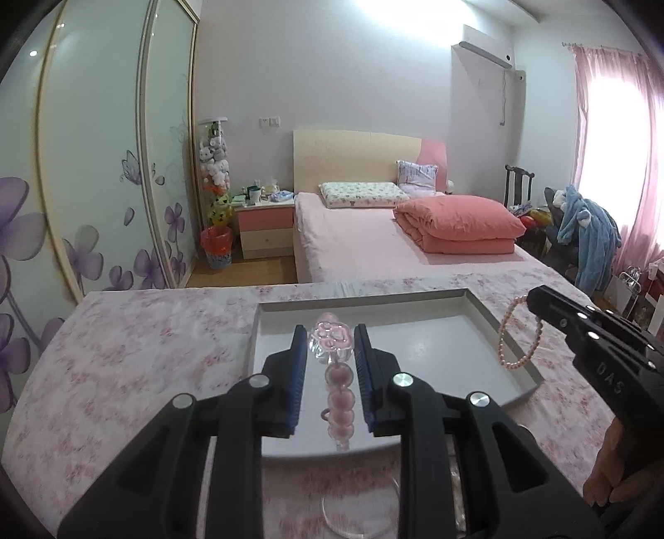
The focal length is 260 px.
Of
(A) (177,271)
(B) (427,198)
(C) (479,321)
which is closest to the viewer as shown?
(C) (479,321)

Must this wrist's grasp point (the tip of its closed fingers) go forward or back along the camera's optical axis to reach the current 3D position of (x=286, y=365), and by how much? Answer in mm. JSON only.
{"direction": "back", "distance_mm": 45}

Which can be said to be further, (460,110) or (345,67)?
(460,110)

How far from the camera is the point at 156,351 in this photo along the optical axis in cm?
27.7

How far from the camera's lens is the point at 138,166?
102.2cm

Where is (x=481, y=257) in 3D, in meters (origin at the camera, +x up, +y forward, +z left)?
(0.072, 1.244, -0.837)

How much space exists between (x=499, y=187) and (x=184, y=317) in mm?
3348

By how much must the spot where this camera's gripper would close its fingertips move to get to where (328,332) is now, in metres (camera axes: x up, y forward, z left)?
(0.003, -0.003, 0.001)

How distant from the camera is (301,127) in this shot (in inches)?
75.67

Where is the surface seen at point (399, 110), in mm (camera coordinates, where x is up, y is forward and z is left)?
(1487, 1963, -635)

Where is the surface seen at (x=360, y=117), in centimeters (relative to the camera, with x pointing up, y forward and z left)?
(135.0, 195.7, -25.8)

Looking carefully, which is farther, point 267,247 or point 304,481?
point 267,247

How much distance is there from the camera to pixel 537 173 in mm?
2027

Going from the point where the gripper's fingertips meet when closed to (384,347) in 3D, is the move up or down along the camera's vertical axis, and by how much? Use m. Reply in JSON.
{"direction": "down", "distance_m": 0.064}

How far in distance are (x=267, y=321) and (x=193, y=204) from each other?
2.035m

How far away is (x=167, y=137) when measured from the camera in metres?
1.307

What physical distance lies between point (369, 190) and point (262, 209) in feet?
2.797

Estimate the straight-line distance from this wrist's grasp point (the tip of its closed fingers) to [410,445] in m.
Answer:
0.085

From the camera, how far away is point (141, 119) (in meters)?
0.924

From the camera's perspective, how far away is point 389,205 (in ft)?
6.083

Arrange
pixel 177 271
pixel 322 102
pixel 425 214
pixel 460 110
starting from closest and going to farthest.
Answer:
1. pixel 425 214
2. pixel 177 271
3. pixel 322 102
4. pixel 460 110

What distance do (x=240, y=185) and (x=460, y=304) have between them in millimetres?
2124

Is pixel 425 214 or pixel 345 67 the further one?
pixel 345 67

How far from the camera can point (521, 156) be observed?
7.256 feet

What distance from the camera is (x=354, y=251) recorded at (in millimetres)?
1250

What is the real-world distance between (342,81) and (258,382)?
7.830 feet

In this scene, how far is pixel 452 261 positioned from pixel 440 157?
1.519 metres
